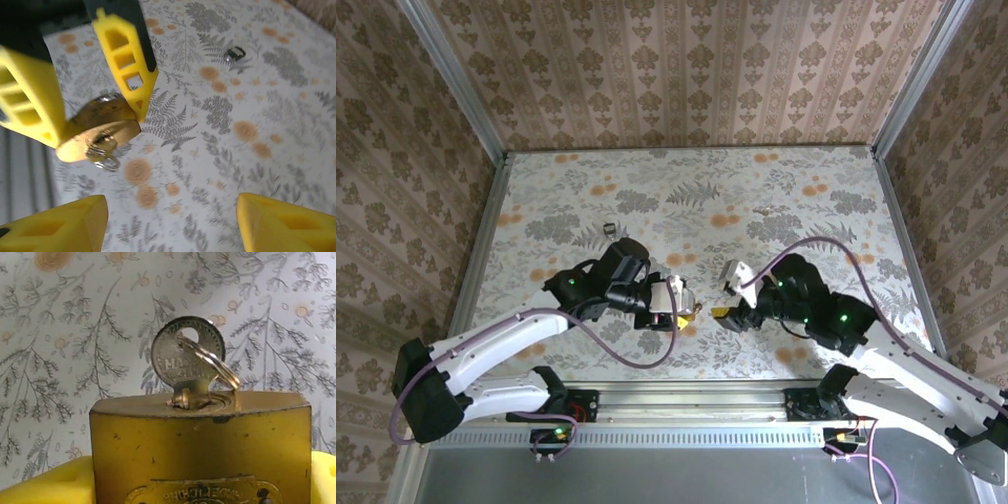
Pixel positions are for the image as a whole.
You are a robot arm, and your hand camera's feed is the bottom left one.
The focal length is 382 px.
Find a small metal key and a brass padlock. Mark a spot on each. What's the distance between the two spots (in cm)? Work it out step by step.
Small metal key: pixel (187, 354), depth ≈ 8.3 cm
Brass padlock: pixel (201, 484), depth ≈ 7.6 cm
Difference in the image plane ≈ 2.6 cm
Depth difference = 8.3 − 7.6 = 0.7 cm
Straight-line distance = √(difference in the image plane² + depth difference²) = √(2.6² + 0.7²) = 2.7 cm
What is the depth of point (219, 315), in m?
0.308
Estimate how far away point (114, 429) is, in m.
0.078
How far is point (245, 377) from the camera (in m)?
0.285
